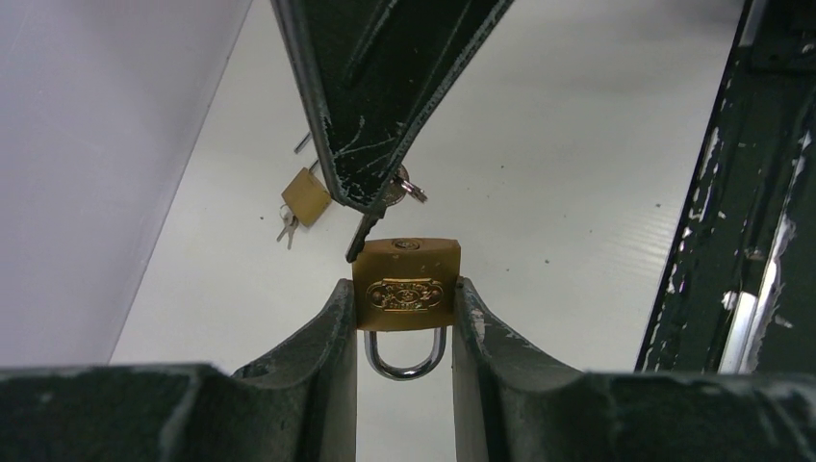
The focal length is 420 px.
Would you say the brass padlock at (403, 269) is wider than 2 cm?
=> Yes
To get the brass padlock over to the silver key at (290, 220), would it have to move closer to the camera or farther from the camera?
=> Farther
